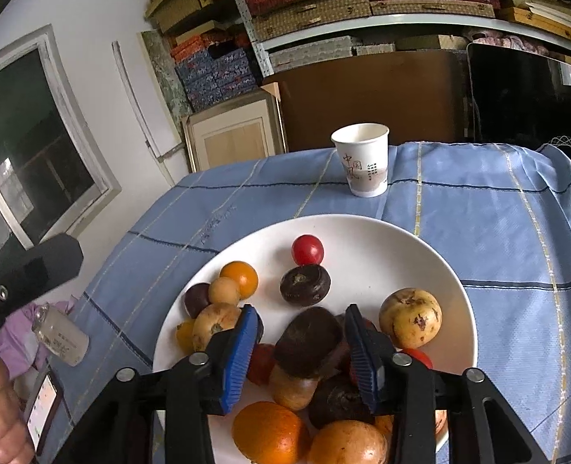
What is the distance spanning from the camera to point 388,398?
0.06m

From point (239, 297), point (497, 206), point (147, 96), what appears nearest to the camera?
point (239, 297)

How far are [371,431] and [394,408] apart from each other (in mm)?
56

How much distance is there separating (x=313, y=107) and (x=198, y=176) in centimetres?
74.0

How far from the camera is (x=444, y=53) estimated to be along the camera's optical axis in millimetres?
678

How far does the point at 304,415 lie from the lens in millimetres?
133

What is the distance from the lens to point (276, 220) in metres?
0.34

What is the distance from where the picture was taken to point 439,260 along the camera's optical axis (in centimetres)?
17.1

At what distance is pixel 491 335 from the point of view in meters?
0.14

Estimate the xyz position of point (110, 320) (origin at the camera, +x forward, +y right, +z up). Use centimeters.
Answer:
(29.6, -26.5, -12.6)

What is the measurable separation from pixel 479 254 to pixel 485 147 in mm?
260

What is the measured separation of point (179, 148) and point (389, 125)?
120.2cm

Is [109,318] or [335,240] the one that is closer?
[335,240]

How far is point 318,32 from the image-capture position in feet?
2.77

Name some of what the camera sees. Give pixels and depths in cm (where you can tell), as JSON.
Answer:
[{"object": "small jar", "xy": [59, 335]}, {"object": "white paper cup", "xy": [363, 164], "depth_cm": 28.8}, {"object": "phone", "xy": [42, 403]}, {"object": "white plate", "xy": [386, 250], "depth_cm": 21.4}, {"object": "large dark purple fruit", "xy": [308, 341]}]

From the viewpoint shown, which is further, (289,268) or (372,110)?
(372,110)

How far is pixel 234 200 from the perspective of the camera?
0.43m

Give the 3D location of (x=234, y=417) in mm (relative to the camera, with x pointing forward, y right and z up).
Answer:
(152, -42, -139)
